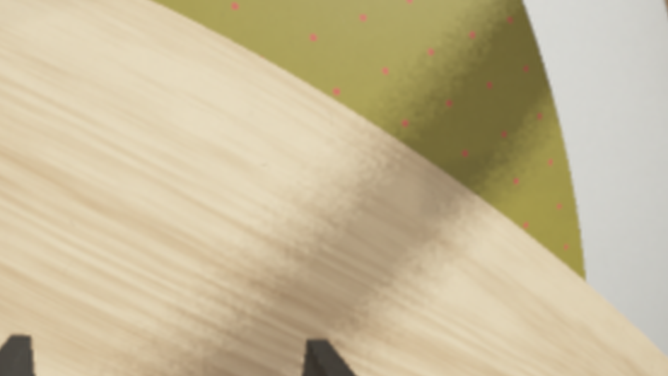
Query: Distance from the spot at 379,121 to the spot at 594,145 (mm)? Number only.
Result: 1231
Query: Distance from the spot at 625,80 to the spot at 302,220 (mm)? Number only.
Result: 1354
Query: Distance from the spot at 329,333 to the spot at 153,148 (mm)? Number only.
Result: 117
Query: Does the spot at 594,145 lie farther from the camera than the spot at 379,121?
Result: Yep
Query: Could you figure out which of the spot at 302,220 and the spot at 618,25 is farther away?
Result: spot at 618,25
